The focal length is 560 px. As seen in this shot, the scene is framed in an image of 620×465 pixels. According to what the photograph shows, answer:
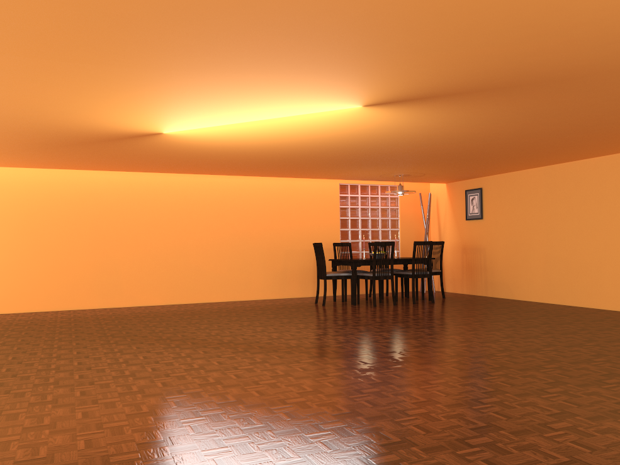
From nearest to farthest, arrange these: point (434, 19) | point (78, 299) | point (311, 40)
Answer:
point (434, 19), point (311, 40), point (78, 299)

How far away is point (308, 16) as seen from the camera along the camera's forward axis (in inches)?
91.4

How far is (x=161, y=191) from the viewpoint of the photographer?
7486 mm

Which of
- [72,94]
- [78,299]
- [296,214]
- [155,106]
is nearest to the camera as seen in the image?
[72,94]

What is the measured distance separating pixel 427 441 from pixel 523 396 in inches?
33.9

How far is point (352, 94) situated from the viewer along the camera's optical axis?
139 inches

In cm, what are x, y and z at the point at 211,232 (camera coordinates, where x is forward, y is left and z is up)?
(774, 136, 0)

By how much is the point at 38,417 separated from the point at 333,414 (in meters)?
1.33

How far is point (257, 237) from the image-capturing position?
8003 mm

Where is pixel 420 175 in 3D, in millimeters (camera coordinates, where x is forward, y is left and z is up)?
(7712, -1530, 791)

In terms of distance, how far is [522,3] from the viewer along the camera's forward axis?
2.23 metres

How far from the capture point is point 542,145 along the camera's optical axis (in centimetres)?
551

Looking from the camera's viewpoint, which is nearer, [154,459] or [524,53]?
[154,459]

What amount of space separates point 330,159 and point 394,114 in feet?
6.93

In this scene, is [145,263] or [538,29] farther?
[145,263]

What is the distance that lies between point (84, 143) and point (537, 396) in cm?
422

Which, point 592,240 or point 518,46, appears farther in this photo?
point 592,240

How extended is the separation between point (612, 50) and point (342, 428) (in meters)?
2.25

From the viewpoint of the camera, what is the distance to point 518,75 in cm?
319

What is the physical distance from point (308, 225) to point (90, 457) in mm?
6415

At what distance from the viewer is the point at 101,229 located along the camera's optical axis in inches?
282

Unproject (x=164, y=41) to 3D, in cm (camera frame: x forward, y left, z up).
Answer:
(259, 67, 88)

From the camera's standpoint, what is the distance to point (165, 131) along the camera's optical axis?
15.0 feet
